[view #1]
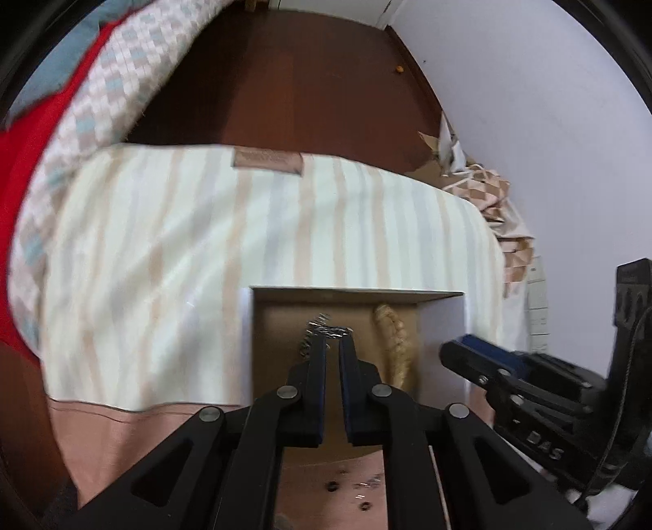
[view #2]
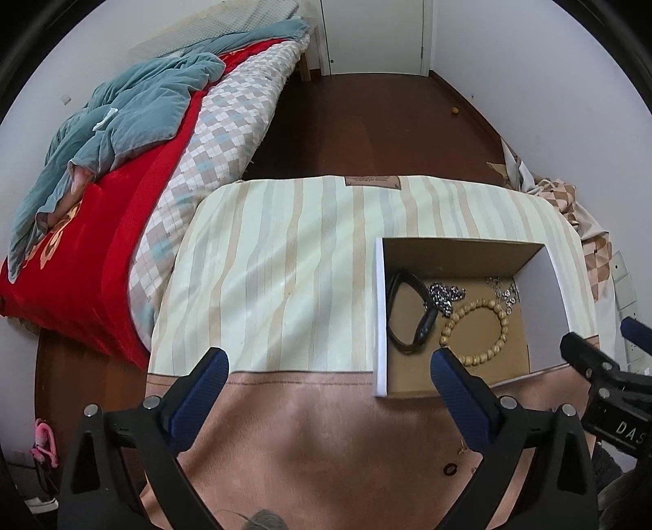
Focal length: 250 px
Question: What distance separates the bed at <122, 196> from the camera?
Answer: About 29.5 centimetres from the camera.

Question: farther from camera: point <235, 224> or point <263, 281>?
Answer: It would be point <235, 224>.

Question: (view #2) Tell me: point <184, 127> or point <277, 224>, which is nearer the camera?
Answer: Point <277, 224>, it seems.

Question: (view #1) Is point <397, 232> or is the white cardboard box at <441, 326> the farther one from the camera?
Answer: Looks like point <397, 232>.

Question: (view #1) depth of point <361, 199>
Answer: The camera is 25.8 centimetres from point <361, 199>.

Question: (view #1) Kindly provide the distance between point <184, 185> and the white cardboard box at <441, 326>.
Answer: Close to 28.5 centimetres.

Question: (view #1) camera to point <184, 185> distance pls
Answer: I'd say 20.4 centimetres.

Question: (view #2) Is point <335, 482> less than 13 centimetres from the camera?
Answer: no

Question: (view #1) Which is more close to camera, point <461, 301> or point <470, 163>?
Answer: Point <461, 301>, I think.

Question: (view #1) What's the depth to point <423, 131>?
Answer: I'd say 100.2 centimetres.

